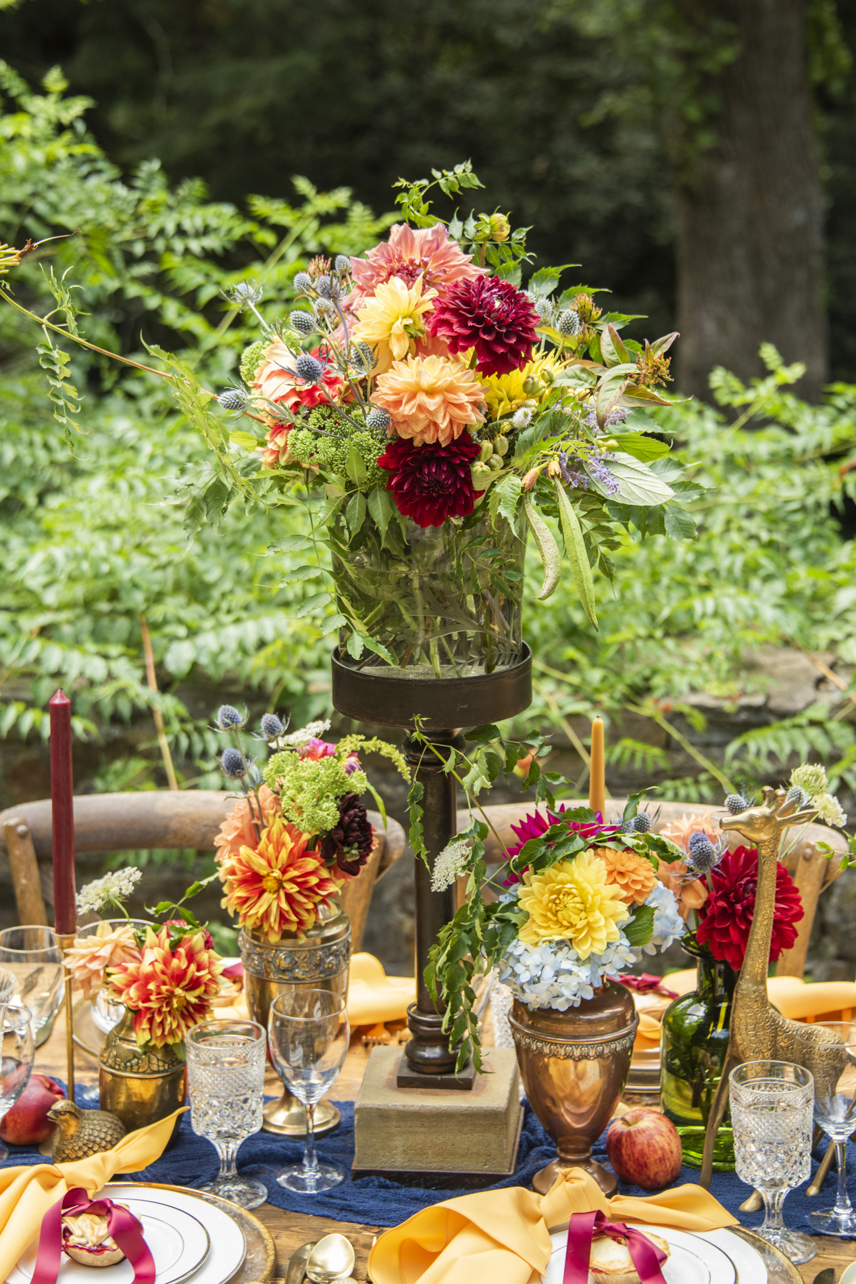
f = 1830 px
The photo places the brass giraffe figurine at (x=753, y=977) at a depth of 1.8 metres.
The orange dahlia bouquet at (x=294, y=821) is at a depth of 1.9 metres.
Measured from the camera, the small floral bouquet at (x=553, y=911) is 1.7 metres away.
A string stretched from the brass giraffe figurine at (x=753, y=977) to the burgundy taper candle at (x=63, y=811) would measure 0.7 metres.
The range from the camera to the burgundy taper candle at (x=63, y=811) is 1.9 metres.
